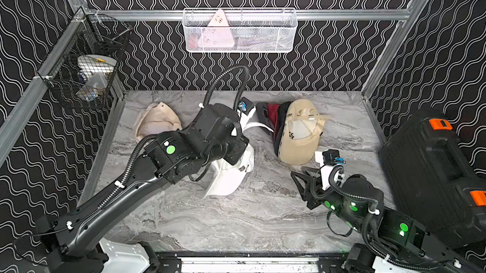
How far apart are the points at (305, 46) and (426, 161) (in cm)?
60.2
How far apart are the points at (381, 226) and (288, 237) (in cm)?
36.4
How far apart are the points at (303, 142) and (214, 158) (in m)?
0.593
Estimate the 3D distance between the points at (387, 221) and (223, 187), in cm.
49.5
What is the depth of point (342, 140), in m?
1.062
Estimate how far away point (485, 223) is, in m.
0.593
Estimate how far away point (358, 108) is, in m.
1.181
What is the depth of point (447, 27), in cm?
79.9
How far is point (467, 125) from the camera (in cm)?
71.9
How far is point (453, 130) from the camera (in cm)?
75.8
